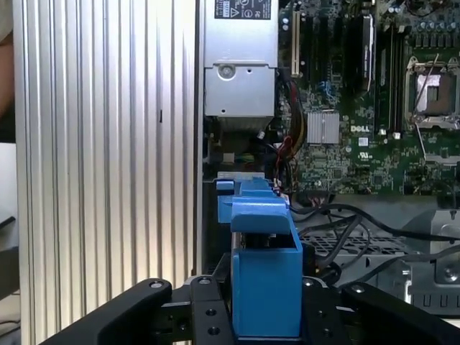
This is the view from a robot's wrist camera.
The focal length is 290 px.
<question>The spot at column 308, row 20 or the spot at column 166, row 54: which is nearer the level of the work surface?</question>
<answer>The spot at column 166, row 54</answer>
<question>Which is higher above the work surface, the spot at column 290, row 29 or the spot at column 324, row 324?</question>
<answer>The spot at column 324, row 324</answer>
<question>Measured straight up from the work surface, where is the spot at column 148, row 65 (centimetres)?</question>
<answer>0.0cm</answer>
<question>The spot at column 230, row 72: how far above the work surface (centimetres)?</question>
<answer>16.3cm</answer>
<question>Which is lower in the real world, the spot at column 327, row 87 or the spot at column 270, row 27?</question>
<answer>The spot at column 327, row 87</answer>
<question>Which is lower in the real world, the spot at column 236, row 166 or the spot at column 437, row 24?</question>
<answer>The spot at column 437, row 24</answer>
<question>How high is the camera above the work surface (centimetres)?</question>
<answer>41.9cm</answer>
